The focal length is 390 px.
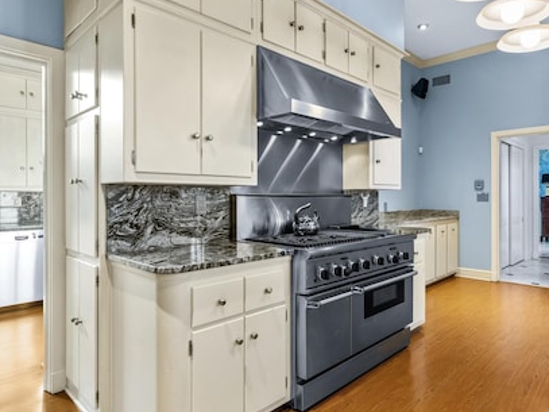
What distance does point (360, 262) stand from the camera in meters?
2.65

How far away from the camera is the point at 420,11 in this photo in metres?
4.93

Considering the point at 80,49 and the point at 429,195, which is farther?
the point at 429,195

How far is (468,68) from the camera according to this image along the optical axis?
19.6 feet

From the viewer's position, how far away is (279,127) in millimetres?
2976

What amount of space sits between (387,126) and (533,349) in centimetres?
232

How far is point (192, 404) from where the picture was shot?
1936 millimetres

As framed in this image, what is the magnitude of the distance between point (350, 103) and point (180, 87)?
1390 millimetres

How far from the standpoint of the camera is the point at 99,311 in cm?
238

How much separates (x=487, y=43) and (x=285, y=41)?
14.7 feet

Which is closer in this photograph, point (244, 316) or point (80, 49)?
point (244, 316)

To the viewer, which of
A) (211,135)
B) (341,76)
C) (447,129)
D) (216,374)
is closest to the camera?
(216,374)

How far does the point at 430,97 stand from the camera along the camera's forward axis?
6.46m

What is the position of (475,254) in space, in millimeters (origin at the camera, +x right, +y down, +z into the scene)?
(3241, 782, 5865)

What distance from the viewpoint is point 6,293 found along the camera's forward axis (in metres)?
4.93

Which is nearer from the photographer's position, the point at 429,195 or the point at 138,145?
the point at 138,145

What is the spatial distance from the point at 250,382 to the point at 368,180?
2.19 meters

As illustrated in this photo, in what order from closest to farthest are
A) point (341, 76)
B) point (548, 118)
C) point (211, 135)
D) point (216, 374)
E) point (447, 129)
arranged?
point (216, 374) → point (211, 135) → point (341, 76) → point (548, 118) → point (447, 129)

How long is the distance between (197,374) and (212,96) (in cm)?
154

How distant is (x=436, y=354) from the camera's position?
3.09m

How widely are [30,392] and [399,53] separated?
4.17 m

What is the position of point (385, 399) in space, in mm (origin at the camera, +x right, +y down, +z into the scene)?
(727, 1263, 2446)

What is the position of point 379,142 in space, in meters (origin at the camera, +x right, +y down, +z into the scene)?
(1.05, -0.62, 3.76)
